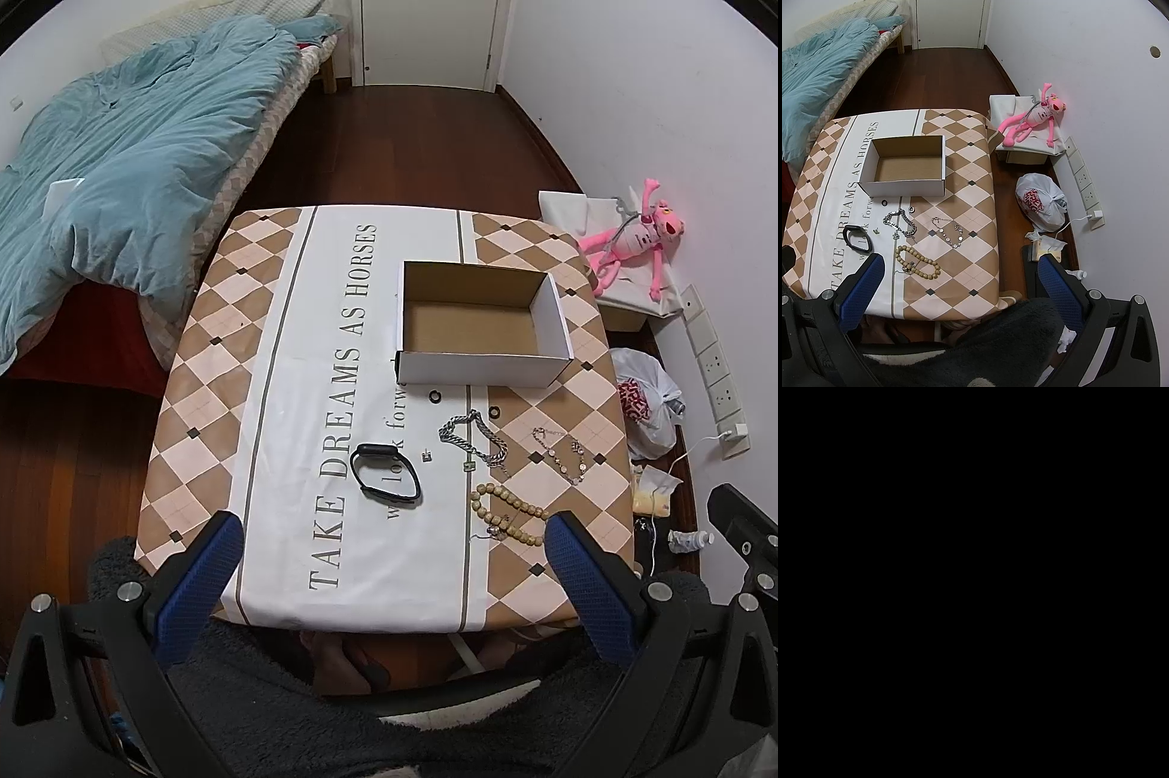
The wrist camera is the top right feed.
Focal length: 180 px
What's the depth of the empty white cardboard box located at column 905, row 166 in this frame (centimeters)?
42.7 cm or so.
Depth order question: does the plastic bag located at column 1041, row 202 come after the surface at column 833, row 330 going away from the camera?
Yes
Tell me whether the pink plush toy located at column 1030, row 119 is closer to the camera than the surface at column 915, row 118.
No
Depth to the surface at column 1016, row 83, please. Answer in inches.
I'd say 51.7 in.
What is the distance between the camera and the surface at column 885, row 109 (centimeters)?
It's roughly 116.0 cm from the lens.
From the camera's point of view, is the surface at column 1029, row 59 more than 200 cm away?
No
